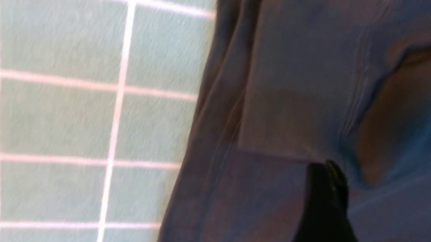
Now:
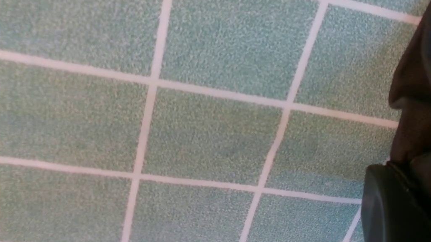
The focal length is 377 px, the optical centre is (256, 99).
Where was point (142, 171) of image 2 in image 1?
out of view
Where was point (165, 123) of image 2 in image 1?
out of view
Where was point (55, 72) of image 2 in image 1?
out of view
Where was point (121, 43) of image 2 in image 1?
out of view
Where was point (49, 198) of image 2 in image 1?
out of view
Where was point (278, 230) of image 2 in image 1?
out of view
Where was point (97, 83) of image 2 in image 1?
out of view
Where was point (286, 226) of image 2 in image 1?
out of view
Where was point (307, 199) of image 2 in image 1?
out of view
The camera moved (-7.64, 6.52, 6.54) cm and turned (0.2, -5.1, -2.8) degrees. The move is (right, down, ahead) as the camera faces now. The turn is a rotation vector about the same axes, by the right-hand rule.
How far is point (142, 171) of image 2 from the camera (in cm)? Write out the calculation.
Match in image 1: out of view, so can't triangulate
Depth: about 14.2 cm
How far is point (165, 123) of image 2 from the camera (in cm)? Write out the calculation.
Match in image 1: out of view, so can't triangulate
Depth: about 13.4 cm
